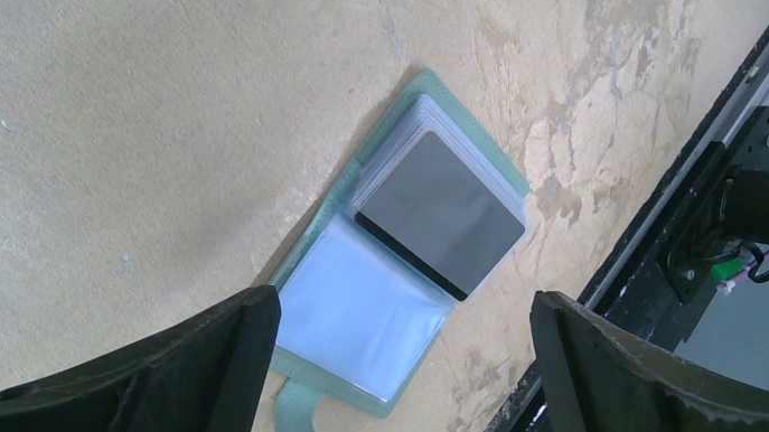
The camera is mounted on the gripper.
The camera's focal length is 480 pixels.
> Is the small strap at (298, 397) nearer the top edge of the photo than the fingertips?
No.
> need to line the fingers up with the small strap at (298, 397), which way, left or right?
For the small strap at (298, 397), it's left.
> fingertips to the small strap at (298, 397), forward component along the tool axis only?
About 0.010 m, forward only.
